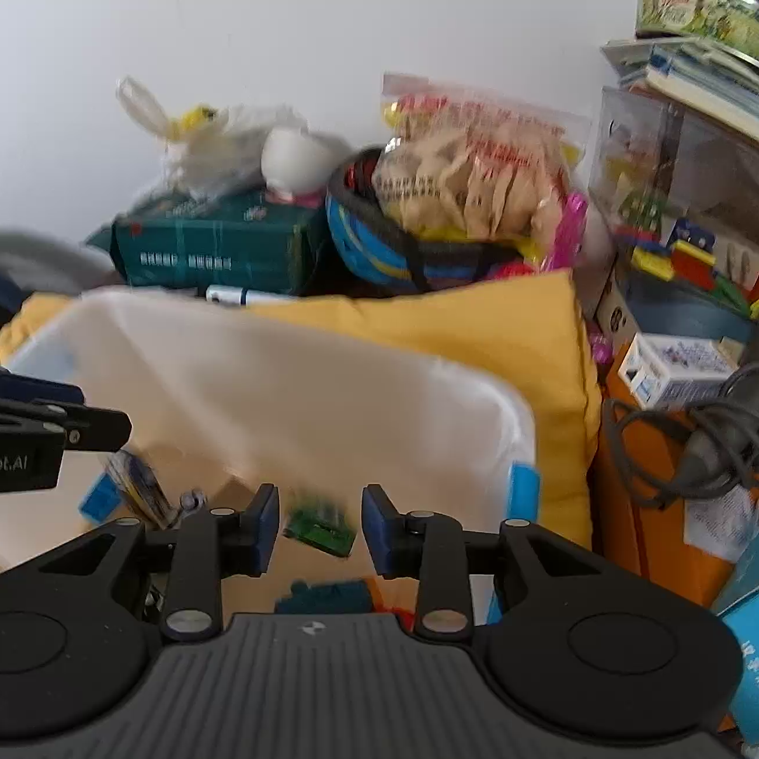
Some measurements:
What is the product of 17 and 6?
The product of 17 and 6 is 102.

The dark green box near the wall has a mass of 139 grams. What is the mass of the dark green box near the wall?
The dark green box has a mass of 139 grams.

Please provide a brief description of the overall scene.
A black gripper is positioned over a pale, open bin that holds a few small, colourful items. Behind the bin are a yellow padded item, a dark green box, a blue and black item and a clear plastic bag, all in front of a plain pale wall. The right-hand side is cluttered with boxes, a clear container of colourful pieces and a stack of books or papers.

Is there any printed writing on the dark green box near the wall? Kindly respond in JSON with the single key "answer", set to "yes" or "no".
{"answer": "yes"}

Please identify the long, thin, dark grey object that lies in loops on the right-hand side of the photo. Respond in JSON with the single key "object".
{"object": "cable"}

What is the longest dimension of the item @ (320, 522) (centimetres)? Leave out the unit.
4.8

